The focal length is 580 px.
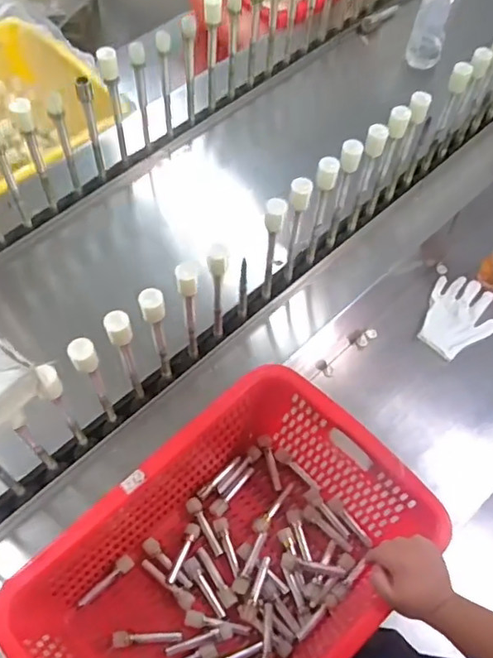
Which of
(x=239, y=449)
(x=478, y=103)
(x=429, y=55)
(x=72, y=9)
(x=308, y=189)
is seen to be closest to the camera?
(x=308, y=189)

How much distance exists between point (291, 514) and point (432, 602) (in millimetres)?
269

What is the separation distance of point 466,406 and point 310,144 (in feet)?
2.218

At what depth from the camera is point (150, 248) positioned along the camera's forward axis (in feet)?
3.567

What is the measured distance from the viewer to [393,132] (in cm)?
84.6

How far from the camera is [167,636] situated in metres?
0.749

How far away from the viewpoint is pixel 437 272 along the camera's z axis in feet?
3.679

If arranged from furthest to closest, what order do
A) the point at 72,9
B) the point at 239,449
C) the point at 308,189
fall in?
the point at 72,9 → the point at 239,449 → the point at 308,189

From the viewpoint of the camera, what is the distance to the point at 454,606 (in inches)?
24.47

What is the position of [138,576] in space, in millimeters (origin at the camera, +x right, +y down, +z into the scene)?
(-157, 359, 790)

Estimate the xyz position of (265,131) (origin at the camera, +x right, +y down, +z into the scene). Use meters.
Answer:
(0.038, -0.377, 1.198)

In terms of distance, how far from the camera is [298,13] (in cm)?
108.8

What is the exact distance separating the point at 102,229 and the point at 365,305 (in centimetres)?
47.1

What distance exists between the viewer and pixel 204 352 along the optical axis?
0.864 metres

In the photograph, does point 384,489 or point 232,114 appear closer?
point 384,489

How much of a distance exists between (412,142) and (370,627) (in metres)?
0.693

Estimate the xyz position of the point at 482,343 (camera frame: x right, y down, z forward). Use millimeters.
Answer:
(400, 30, 987)

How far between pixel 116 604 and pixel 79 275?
0.566 metres

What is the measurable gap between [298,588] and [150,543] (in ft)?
0.745

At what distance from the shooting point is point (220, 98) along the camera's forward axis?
3.518ft

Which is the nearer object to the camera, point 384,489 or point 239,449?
point 384,489

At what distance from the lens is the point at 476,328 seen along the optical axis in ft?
3.443

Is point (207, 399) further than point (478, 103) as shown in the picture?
No
